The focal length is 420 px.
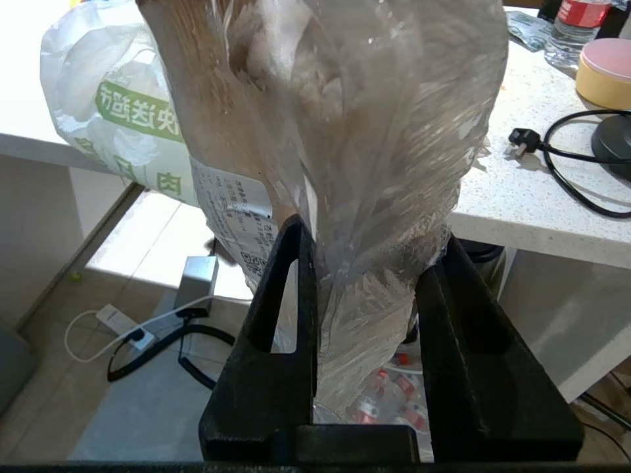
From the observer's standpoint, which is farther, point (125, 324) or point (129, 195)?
point (129, 195)

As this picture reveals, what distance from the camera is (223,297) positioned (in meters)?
1.330

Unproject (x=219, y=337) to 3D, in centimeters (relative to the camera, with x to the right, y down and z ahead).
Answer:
(-27.9, 29.3, 123.8)

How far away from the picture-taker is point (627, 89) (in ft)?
1.740

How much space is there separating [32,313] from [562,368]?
1405 millimetres

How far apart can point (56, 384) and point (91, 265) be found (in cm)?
40.3

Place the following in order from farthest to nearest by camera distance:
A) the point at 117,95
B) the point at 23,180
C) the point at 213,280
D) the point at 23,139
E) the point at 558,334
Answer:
the point at 213,280, the point at 23,180, the point at 558,334, the point at 23,139, the point at 117,95

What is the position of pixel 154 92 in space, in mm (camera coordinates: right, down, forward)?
(-136, -121, 358)

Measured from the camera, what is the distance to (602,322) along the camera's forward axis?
56.7 centimetres

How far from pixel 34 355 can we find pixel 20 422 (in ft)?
0.570

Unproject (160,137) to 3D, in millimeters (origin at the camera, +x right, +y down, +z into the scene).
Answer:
(-136, -87, 375)

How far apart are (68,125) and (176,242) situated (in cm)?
110.4

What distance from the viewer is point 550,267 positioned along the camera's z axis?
0.792 metres

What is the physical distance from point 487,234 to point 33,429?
3.978 feet

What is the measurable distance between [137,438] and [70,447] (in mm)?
165

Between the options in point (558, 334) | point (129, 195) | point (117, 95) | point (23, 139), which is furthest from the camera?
point (129, 195)

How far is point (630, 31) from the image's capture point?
0.635 m

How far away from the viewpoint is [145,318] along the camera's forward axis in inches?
50.63

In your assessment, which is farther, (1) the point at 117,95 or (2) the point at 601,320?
(2) the point at 601,320

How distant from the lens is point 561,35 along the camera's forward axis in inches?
24.34

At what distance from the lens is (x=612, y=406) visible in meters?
1.131

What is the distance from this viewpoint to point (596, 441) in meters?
1.057
